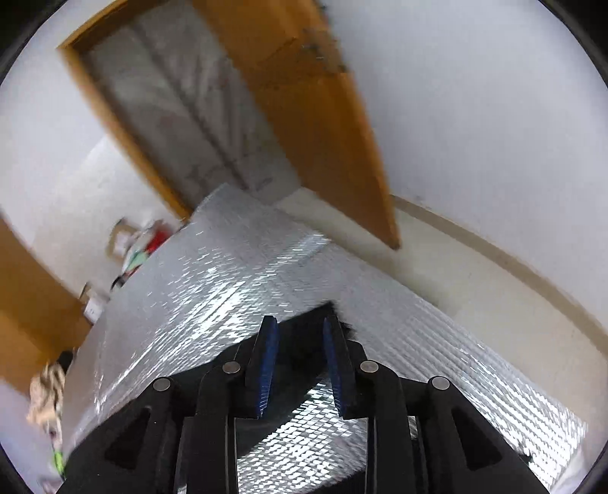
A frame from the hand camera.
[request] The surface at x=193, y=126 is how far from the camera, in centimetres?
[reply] Somewhere near 121.2 centimetres.
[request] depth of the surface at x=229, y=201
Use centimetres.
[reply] Roughly 42.6 centimetres from the viewpoint.
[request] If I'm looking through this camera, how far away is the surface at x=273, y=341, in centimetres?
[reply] About 10.0 centimetres from the camera.
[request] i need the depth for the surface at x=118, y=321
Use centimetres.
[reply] Roughly 36.2 centimetres from the viewpoint.
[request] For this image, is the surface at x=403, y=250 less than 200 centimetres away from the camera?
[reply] Yes
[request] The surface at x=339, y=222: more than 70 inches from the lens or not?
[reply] No
